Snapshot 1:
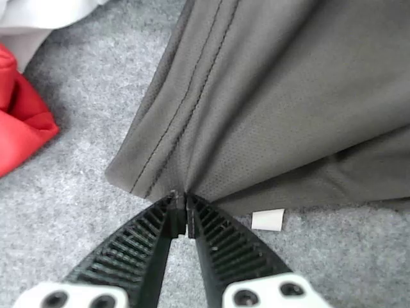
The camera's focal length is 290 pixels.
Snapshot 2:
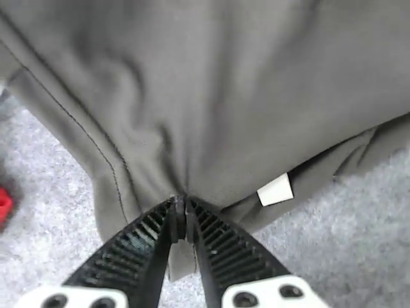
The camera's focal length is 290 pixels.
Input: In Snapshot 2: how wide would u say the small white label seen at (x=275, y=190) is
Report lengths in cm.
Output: 1.1 cm
